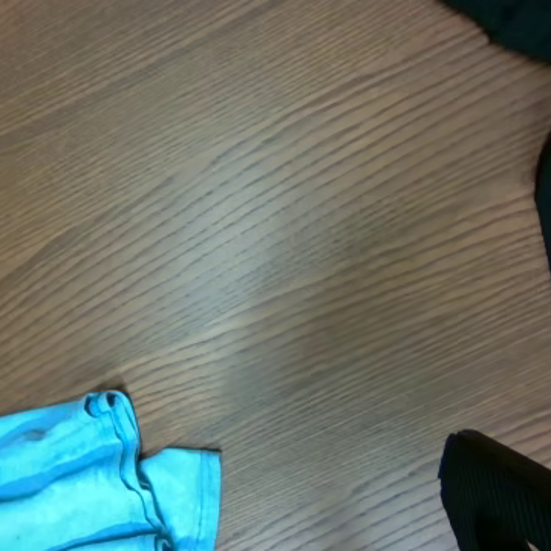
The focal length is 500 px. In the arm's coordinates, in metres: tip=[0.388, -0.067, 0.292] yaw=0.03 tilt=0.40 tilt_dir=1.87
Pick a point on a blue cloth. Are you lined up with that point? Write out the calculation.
Blue cloth: pixel (71, 496)
Going straight down, the gripper lands at: (252, 300)
Offset right in the picture ≈ -0.147 m
Offset up in the picture ≈ -0.165 m
Picture right, in the arm's axes = (cos(yaw), sin(yaw)) = (cos(0.03), sin(0.03)) = (1.000, 0.030)
Picture up, in the arm's axes = (-sin(yaw), cos(yaw)) = (-0.030, 1.000)
Move = offset right × picture right + offset up × picture up = -0.147 × (1.000, 0.030) + (-0.165) × (-0.030, 1.000) = (-0.142, -0.169) m
Target = tip + move = (0.388, -0.067) + (-0.142, -0.169) = (0.246, -0.236) m
Distance to move = √((-0.142)² + (-0.169)²) = 0.221 m
Lined up (within 0.02 m)? 0.221 ≥ 0.02, so no
